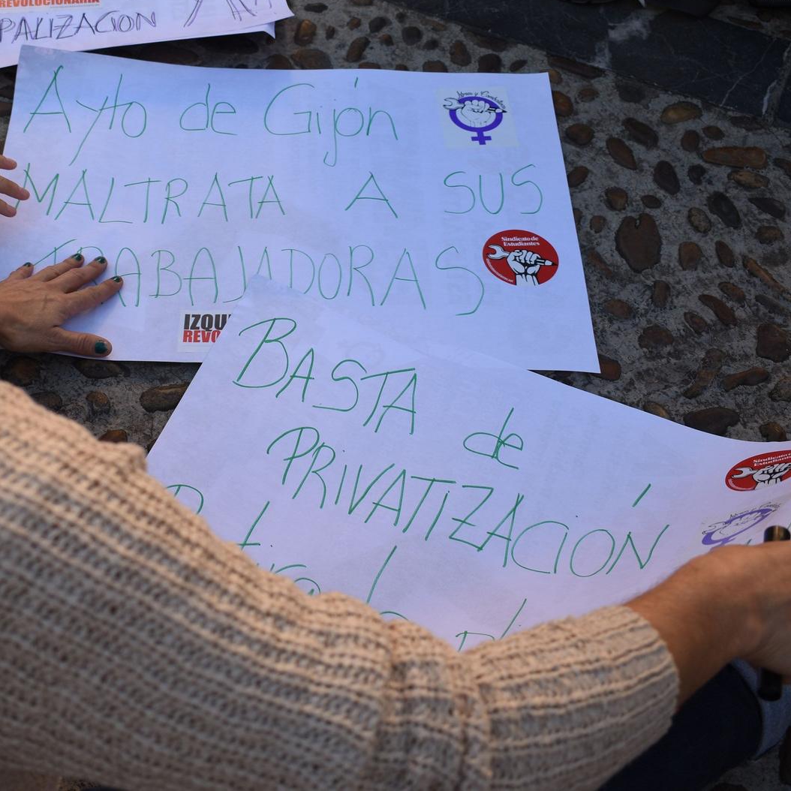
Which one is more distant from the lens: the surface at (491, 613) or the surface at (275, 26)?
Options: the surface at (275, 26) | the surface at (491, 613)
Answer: the surface at (275, 26)
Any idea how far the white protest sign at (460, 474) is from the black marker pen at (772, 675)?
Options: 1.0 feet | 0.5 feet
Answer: 1.0 feet
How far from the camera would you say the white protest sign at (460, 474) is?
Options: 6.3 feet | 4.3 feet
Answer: 4.3 feet
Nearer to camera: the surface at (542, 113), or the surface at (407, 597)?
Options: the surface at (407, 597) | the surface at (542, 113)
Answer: the surface at (407, 597)
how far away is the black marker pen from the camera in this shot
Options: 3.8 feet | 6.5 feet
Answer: 3.8 feet
